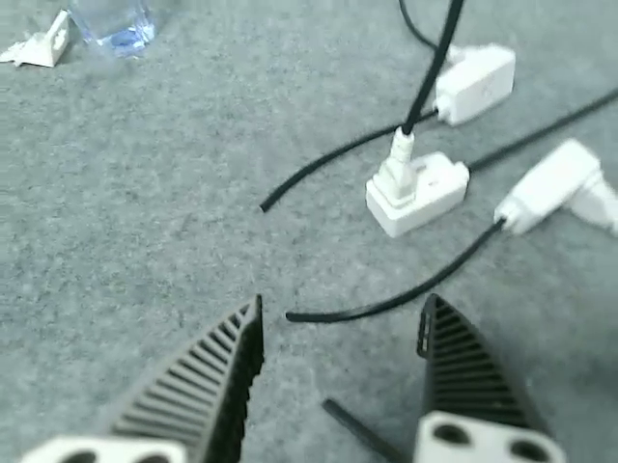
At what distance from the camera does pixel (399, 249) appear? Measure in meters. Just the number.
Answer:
0.236
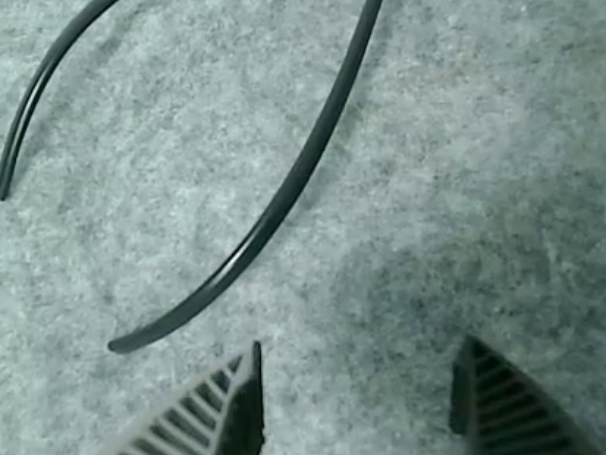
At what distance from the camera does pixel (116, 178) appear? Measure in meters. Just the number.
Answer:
0.189
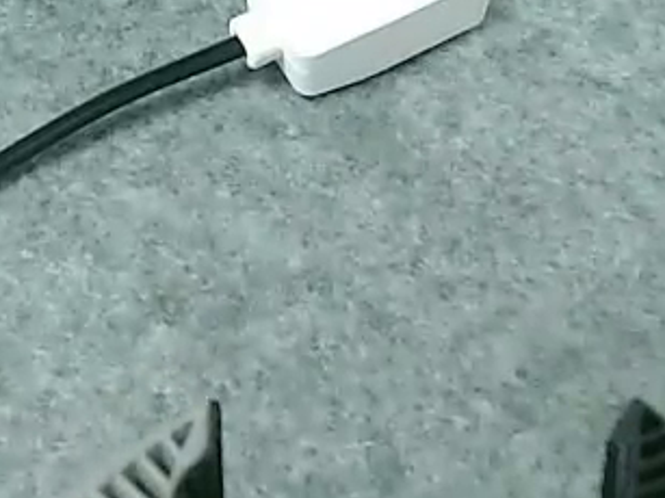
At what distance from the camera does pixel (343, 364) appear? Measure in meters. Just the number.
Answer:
0.184
